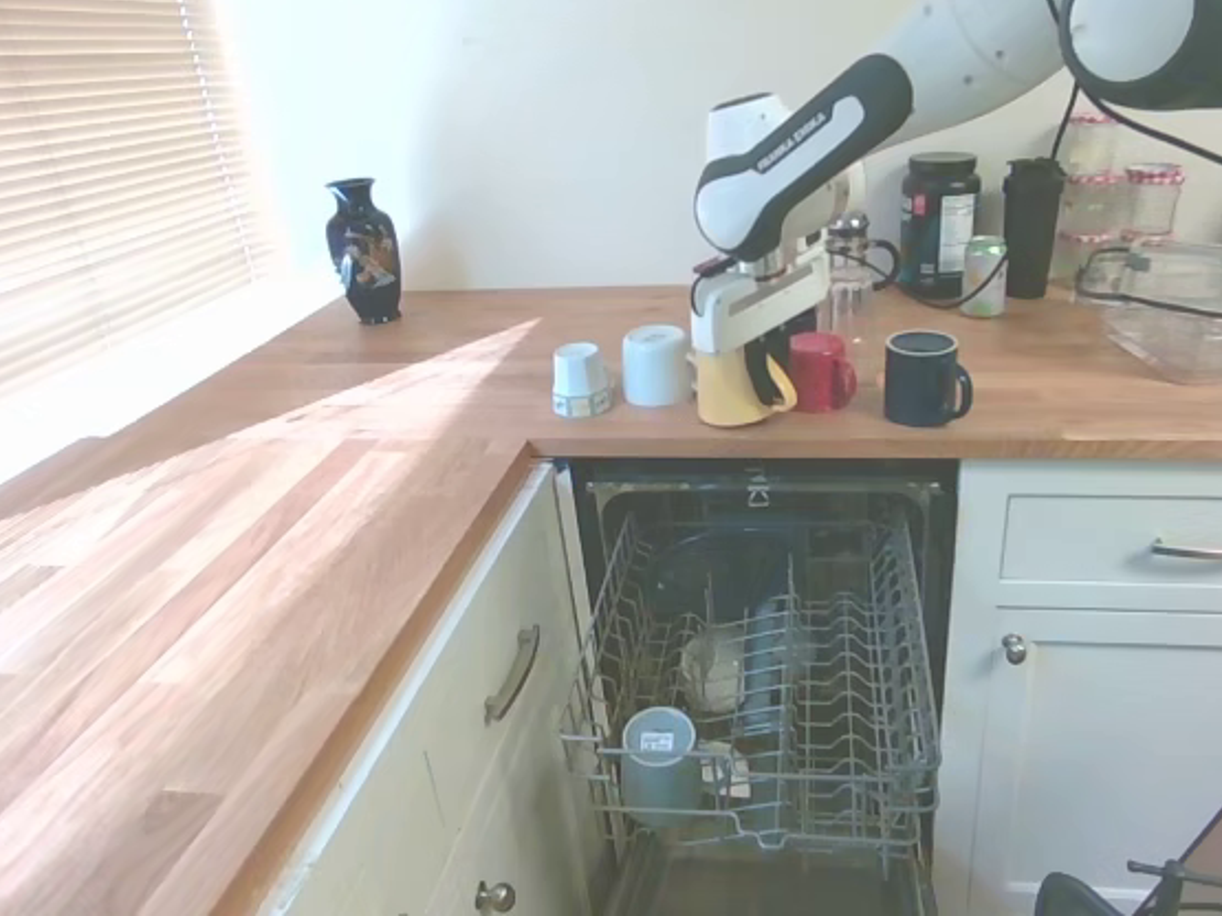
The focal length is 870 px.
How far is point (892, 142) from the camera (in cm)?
69.1
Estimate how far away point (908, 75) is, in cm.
65.3
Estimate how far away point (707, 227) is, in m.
0.813
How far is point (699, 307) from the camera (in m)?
0.931
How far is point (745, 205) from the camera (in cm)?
77.6
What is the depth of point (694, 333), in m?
0.949
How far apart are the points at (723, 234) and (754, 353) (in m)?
0.234
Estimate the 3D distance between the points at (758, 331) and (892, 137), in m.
0.346
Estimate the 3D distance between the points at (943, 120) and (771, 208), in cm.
16.0
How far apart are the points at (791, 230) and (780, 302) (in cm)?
19.0
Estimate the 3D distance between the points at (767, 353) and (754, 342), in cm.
2.8
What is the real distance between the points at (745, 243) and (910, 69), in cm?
21.2
